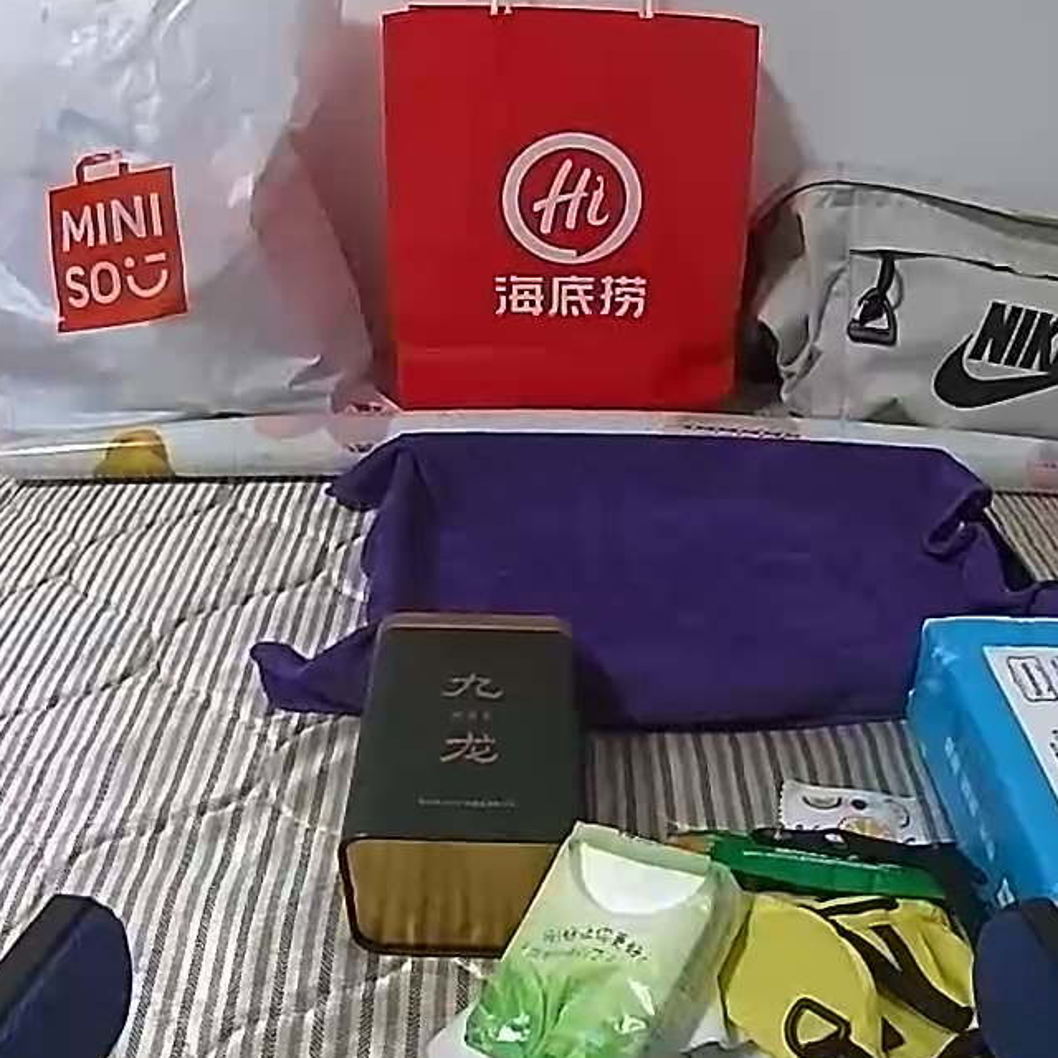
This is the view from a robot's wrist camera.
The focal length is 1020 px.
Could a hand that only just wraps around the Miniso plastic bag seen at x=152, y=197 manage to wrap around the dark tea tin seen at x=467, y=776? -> yes
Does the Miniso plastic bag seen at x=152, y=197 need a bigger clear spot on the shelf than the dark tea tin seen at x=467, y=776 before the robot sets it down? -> yes
